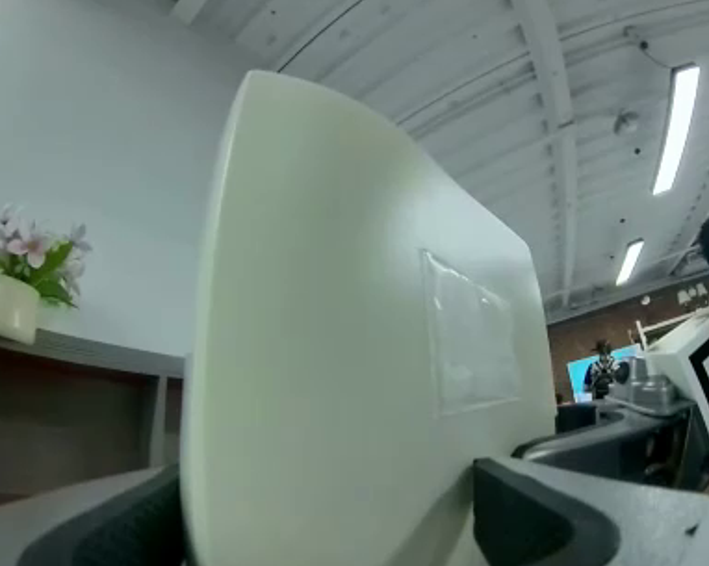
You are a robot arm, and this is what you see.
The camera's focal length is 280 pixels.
> What depth does the camera see point <578, 225> at?
2.88 m
> Need depth of point <568, 158> from the camera.
1.85 m
> What's the range from the camera to point <385, 108>?
1.73 m
> What's the distance to point <570, 186> from the camera position?
2.12 m
> I'm trying to tell which is farther from the camera, point <494, 205> or point <130, 164>.
point <494, 205>
> Say the depth of point <169, 101>.
0.75 m
> Calculate the distance from point <568, 158> to point <494, 205>.
0.85 m
